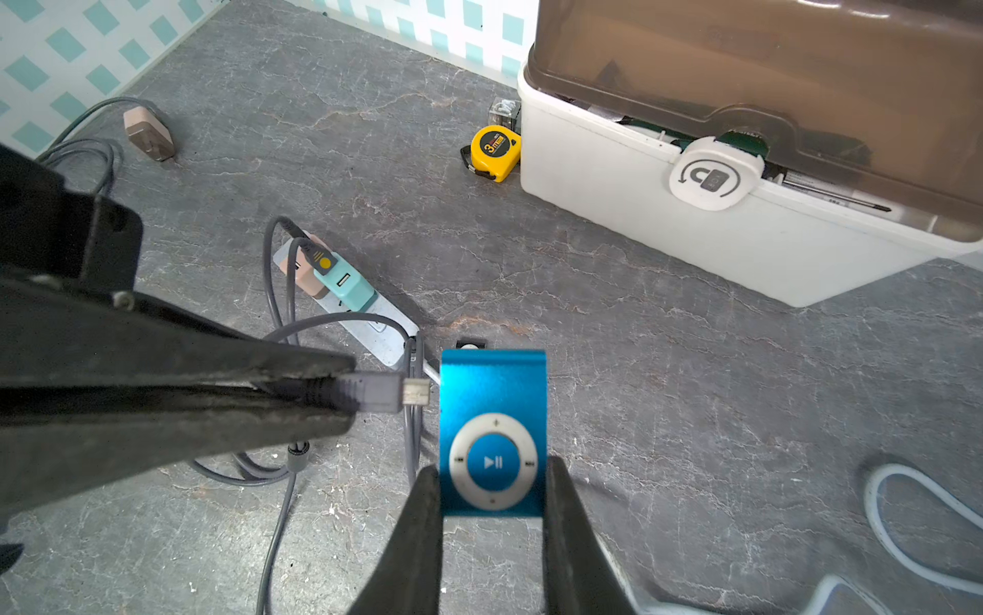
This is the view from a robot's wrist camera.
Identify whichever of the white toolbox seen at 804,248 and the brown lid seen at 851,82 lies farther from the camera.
My answer is the white toolbox.
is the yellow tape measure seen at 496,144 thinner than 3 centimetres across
no
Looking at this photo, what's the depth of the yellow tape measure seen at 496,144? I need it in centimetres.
The yellow tape measure seen at 496,144 sits about 39.5 centimetres away.
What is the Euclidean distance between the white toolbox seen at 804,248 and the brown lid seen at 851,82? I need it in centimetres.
About 12.2 centimetres.
